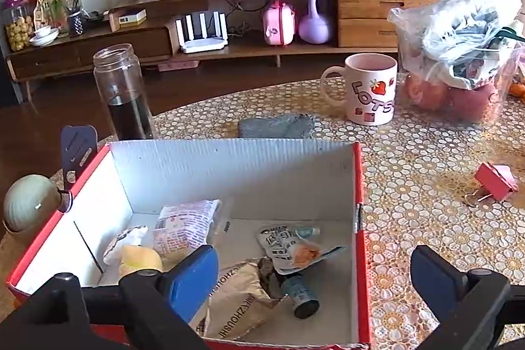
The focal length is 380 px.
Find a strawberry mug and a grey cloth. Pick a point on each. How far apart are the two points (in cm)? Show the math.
Strawberry mug: pixel (370, 88), depth ≈ 55.0 cm
Grey cloth: pixel (276, 126), depth ≈ 57.4 cm
Offset in the image plane ≈ 14.9 cm
Depth offset = 57.4 - 55.0 = 2.4 cm
Straight-line distance = √(offset in the image plane² + depth offset²) = √(14.9² + 2.4²) = 15.1 cm
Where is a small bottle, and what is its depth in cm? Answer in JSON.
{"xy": [304, 297], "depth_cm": 31.1}
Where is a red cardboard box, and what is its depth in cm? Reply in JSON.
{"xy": [359, 197], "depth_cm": 29.6}
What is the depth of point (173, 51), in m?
1.80
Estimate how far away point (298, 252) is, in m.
0.35
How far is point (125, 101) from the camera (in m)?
0.46
